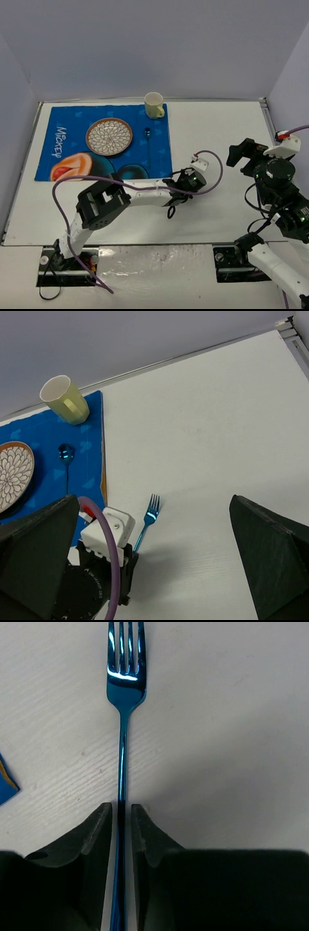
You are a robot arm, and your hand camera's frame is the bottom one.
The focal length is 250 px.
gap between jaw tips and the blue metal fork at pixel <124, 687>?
7.1 cm
